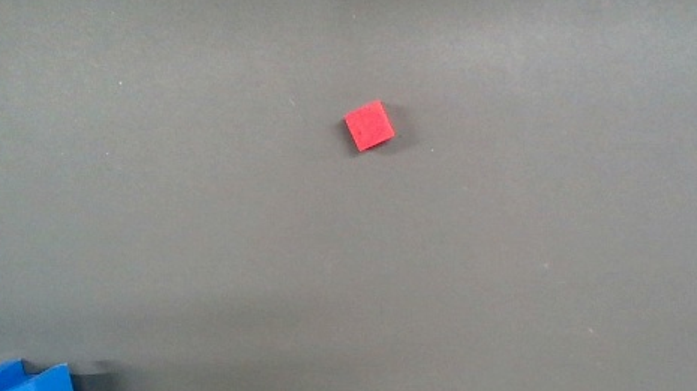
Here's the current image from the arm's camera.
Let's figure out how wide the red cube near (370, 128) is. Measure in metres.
0.039 metres wide.
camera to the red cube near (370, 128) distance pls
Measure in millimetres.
It's roughly 553 millimetres from the lens.
